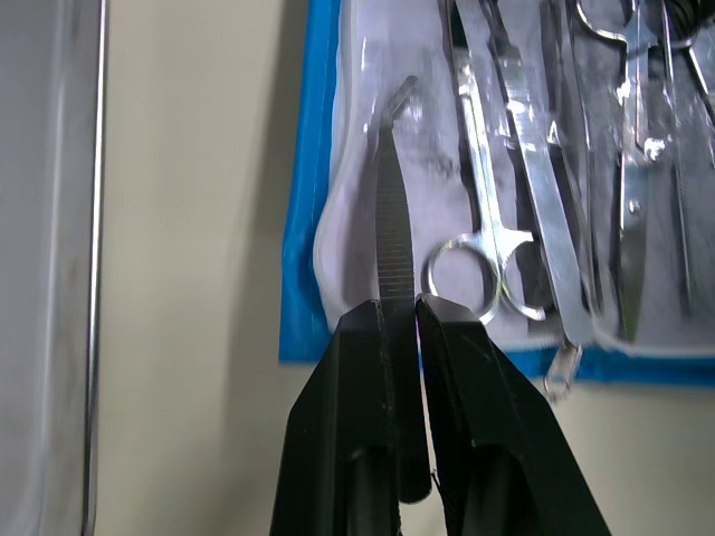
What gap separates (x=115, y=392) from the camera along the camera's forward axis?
13.4 cm

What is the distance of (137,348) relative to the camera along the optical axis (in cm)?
13.6

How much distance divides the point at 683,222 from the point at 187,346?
0.532 ft

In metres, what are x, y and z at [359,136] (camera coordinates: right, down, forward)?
(0.000, -0.039, 0.132)

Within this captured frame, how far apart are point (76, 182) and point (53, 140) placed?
0.055 ft

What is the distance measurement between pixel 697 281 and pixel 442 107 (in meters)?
0.097

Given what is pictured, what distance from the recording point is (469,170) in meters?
0.135

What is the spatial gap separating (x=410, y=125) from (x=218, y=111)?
0.220ft

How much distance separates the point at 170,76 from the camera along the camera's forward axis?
154mm

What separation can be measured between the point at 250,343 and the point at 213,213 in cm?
4.4

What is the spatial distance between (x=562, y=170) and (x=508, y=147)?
0.019 m

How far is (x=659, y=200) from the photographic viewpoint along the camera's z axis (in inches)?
5.56

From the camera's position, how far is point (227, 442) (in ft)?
0.429

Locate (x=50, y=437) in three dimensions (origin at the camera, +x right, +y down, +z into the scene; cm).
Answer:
(-8.9, 4.9, 12.5)

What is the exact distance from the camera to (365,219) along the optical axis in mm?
121

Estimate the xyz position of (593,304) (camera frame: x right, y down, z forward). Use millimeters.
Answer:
(71, 11, 131)

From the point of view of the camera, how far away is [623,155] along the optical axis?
0.144m

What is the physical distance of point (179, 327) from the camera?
13.7 centimetres
